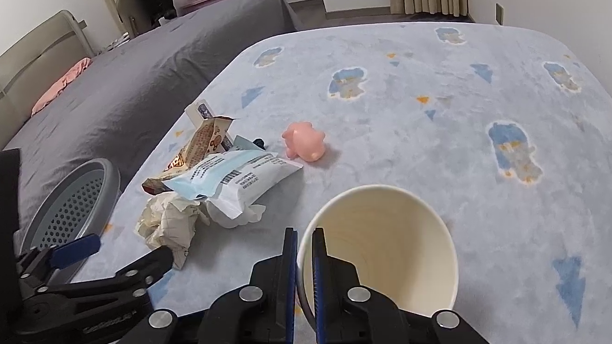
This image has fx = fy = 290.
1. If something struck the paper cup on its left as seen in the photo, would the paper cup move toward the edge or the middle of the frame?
the edge
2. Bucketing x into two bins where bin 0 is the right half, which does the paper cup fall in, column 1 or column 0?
column 0
